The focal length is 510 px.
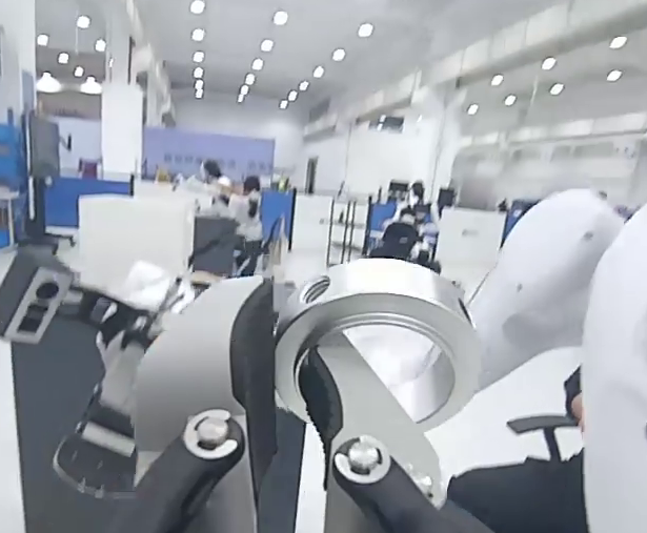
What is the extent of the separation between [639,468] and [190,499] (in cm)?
30.1

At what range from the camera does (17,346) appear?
113.4cm

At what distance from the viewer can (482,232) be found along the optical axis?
7301mm

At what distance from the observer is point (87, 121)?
291.79 inches

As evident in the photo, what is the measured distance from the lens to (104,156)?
7362 mm

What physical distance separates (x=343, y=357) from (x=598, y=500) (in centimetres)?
30.9

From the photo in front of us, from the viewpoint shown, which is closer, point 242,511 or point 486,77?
point 242,511

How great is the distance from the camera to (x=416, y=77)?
8295 mm

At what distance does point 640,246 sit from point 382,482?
31.3cm

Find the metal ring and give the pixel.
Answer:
(406, 291)

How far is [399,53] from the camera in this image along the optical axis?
8.240 m

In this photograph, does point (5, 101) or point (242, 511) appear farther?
point (5, 101)

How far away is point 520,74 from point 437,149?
1650 millimetres

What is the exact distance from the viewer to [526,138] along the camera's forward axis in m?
8.003

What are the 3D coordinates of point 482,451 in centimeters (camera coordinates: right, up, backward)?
(82.3, -95.2, -254.7)

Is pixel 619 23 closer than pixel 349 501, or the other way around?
pixel 349 501

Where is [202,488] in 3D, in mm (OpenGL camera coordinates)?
(-20, -37, -79)

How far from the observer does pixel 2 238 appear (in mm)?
6470
